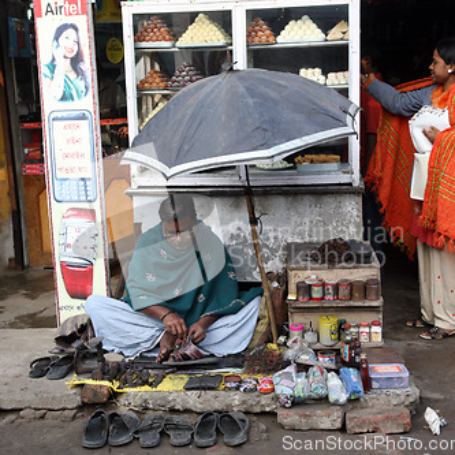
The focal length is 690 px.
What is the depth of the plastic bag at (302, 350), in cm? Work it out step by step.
Opposite edges: (283, 353), (315, 353)
True span ≈ 20.4 cm
Span in the image = 315 - 283 = 32 px
Depth = focal length × true span / span in the image = 690 × 20.4 / 32 = 439.9 cm
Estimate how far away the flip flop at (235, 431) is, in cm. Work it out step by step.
Opposite edges: (234, 411), (234, 446)
True span ≈ 20.3 cm
Span in the image = 446 - 411 = 35 px
Depth = focal length × true span / span in the image = 690 × 20.3 / 35 = 400.2 cm
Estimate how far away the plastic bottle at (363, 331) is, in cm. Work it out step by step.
Opposite edges: (363, 322), (364, 342)
True span ≈ 13.5 cm
Span in the image = √((364 - 363)² + (342 - 322)²) = 20 px
Depth = focal length × true span / span in the image = 690 × 13.5 / 20 = 465.8 cm
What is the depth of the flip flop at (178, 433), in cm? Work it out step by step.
Opposite edges: (178, 415), (178, 446)
True span ≈ 18.2 cm
Span in the image = 446 - 415 = 31 px
Depth = focal length × true span / span in the image = 690 × 18.2 / 31 = 405.1 cm
